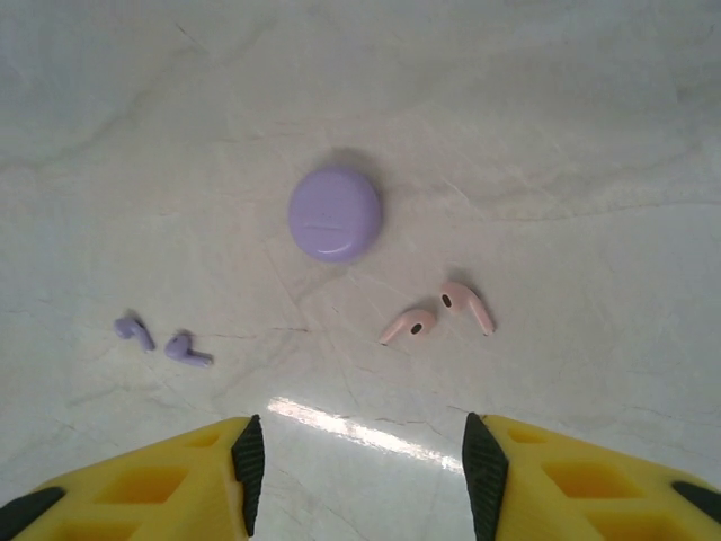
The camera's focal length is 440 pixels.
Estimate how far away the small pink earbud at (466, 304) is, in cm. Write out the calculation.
Actual span ≈ 2.9 cm
Edge pixels: (441, 287), (492, 322)
Span in the image = √((492 − 441)² + (322 − 287)²) = 62 px
Distance from the camera = focal length × actual span / span in the image = 440 × 2.9 / 62 = 20.6 cm
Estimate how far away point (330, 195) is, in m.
0.218
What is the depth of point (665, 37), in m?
0.177
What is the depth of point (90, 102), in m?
0.309
